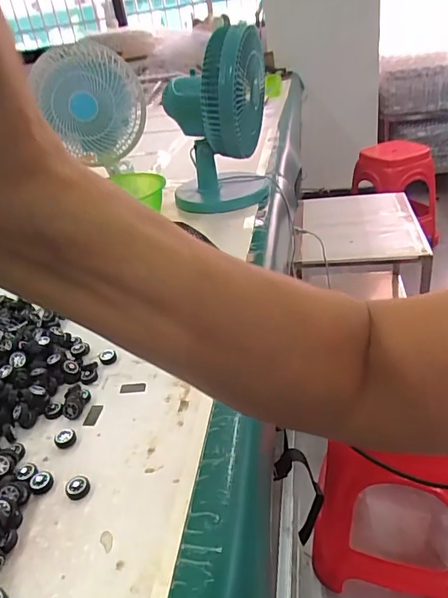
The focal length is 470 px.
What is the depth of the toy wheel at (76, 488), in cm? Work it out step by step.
Edge pixels: (77, 475), (77, 500)
Actual span ~ 2.2 cm
Apparent span = 500 - 475 = 25 px
Depth = focal length * actual span / apparent span = 470 * 2.2 / 25 = 41.4 cm
